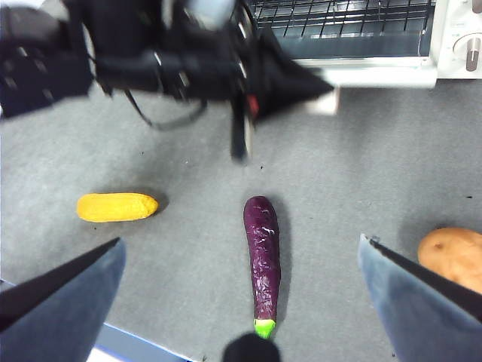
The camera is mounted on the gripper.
**How far apart are the fingertips and the corn cob at x=117, y=207, in inches?**
I estimate 15.5 in.

**What movement along the gripper's own three axes takes its tips to the brown potato at x=453, y=257, in inches?**
Roughly 7.2 in right, 4.0 in down and 5.6 in forward.

